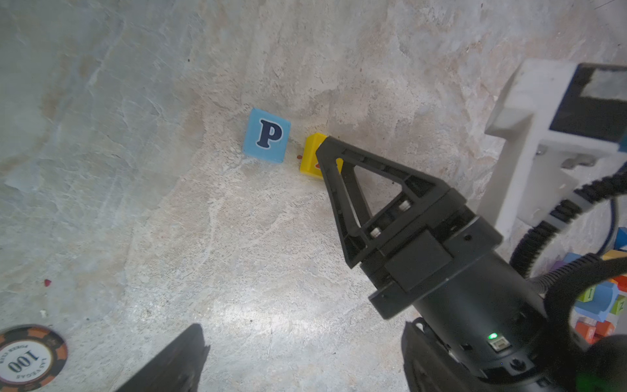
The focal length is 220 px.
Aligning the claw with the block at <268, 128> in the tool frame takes 2.5 cm to the left and 6.4 cm up.
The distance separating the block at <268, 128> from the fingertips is 11.8 cm.
